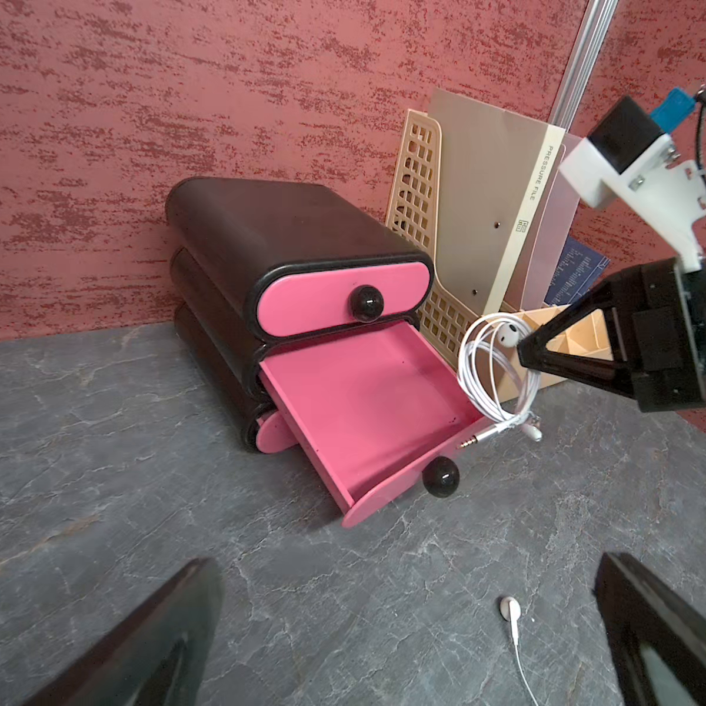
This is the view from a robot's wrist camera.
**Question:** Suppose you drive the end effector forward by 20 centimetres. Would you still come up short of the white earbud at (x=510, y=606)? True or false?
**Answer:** false

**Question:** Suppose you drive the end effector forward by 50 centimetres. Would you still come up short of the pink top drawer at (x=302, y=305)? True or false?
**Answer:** false

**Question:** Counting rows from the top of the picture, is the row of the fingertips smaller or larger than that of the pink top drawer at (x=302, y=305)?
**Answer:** larger

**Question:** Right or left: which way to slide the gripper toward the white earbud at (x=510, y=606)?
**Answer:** right

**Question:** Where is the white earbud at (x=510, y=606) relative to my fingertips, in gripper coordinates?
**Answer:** right: 7.9 centimetres, down: 22.1 centimetres, forward: 13.0 centimetres

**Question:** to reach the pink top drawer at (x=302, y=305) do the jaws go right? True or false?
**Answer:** false

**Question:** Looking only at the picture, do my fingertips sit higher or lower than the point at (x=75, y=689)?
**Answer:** higher

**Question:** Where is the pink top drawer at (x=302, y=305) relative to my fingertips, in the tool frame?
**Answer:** left: 8.5 centimetres, down: 2.4 centimetres, forward: 23.3 centimetres

